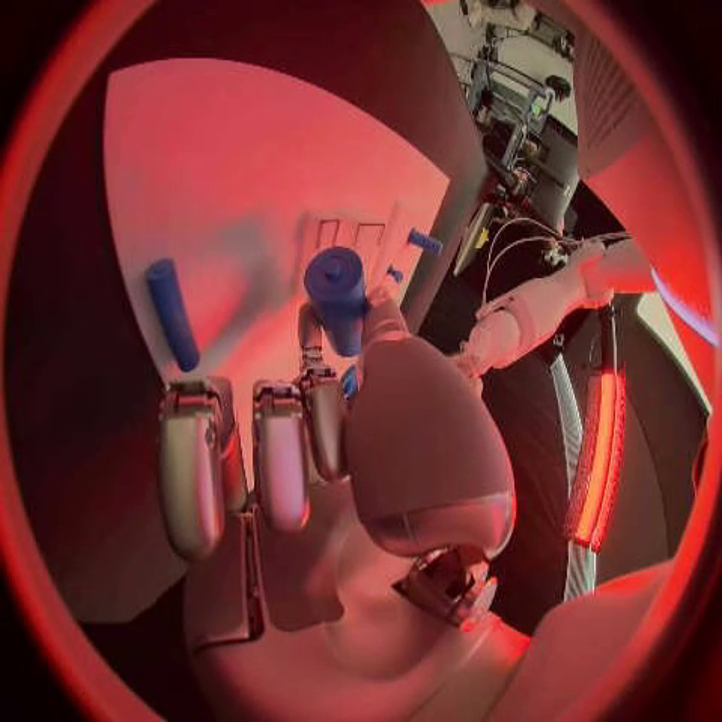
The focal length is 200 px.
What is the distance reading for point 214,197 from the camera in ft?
0.23

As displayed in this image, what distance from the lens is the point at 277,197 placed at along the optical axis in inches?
3.88

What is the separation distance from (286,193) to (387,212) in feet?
0.40

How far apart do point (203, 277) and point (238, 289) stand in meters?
0.03

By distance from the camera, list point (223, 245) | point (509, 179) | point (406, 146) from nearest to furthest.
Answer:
point (223, 245) < point (406, 146) < point (509, 179)

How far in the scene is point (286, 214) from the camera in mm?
109

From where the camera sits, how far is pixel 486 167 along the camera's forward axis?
1.317ft

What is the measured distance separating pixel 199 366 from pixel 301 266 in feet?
0.31

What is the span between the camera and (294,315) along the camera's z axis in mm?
167

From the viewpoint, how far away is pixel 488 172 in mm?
423

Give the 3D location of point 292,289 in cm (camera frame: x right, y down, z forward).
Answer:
(-5.0, -4.4, 15.0)

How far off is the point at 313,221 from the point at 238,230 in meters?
0.05

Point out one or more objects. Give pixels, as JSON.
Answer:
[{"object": "blue rod", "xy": [172, 315]}]

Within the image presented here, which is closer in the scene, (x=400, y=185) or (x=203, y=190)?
(x=203, y=190)

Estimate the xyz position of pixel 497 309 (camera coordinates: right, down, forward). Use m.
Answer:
(0.296, -0.086, 0.358)

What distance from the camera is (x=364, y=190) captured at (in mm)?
148

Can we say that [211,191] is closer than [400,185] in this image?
Yes

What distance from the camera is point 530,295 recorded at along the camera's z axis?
327 mm
